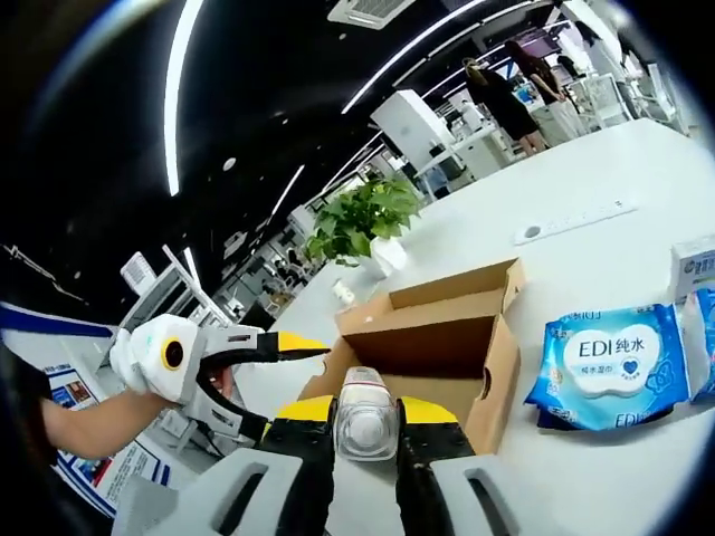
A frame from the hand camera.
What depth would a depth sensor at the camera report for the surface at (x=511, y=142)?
Roughly 6.7 ft.
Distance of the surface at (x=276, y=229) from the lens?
Roughly 19.3 ft.
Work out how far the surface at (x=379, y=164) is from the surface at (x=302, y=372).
Roughly 20.4 ft.
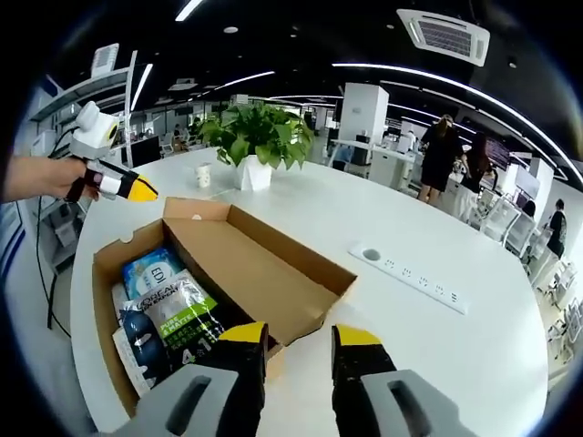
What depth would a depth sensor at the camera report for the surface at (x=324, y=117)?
Roughly 18.2 ft.
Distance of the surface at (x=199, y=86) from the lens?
Roughly 13.6 ft.
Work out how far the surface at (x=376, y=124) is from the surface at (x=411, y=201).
Roughly 17.3 ft.
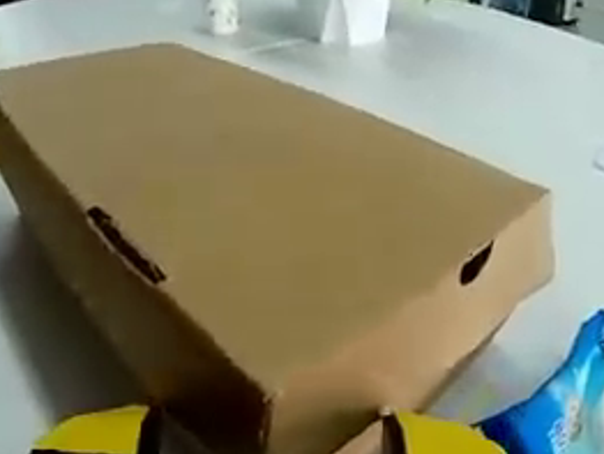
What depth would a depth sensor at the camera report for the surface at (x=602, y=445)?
Roughly 0.5 ft.
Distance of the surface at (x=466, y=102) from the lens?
Roughly 1.7 ft.
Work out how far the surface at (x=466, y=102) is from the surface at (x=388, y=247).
Roughly 1.4 ft.
